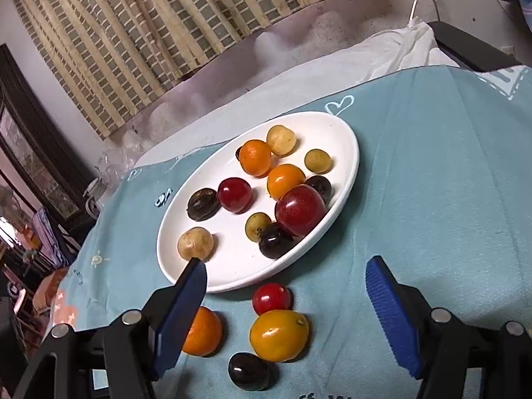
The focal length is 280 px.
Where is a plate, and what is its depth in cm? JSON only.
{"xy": [350, 166], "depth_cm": 23.4}
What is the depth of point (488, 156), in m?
0.171
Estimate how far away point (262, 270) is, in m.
0.197
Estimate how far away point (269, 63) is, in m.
1.025
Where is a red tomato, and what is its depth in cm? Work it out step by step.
Pixel: (272, 298)
Edge pixels: (251, 301), (292, 294)
Apparent size = sqrt((292 - 251)**2 + (301 - 294)**2) = 42 px
Actual size ~ 3.1 cm
Depth = focal length * actual size / apparent size = 280 * 3.1 / 42 = 20.7 cm
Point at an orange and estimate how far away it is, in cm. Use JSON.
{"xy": [202, 333], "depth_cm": 19.2}
